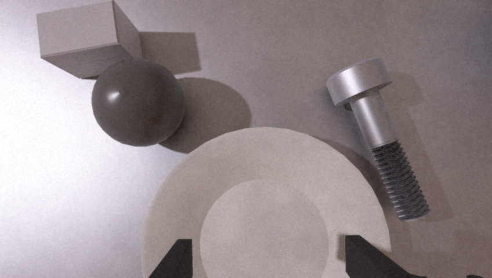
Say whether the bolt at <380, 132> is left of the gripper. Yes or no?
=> no
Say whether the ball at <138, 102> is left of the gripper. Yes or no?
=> yes
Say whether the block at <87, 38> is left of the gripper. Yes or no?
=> yes
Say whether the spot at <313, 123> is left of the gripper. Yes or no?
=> no
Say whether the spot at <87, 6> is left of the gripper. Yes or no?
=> yes
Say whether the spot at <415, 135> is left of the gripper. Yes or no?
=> no
